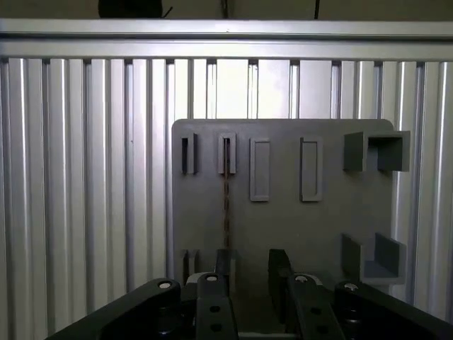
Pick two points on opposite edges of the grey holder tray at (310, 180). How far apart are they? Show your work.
Real size ≈ 20.5 cm
Edges: (173, 209), (390, 209)
Size in pixels = 390 − 173 = 217 px
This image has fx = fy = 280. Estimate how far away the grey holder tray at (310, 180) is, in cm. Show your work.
Distance from the camera = focal length × real size ÷ size in pixels = 280 × 20.5 ÷ 217 = 26.5 cm
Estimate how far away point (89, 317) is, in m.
0.085
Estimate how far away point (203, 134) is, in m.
0.257
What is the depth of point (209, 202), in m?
0.262
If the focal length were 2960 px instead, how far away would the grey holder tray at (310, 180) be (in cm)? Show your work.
Distance from the camera = focal length × real size ÷ size in pixels = 2960 × 20.5 ÷ 217 = 279.6 cm
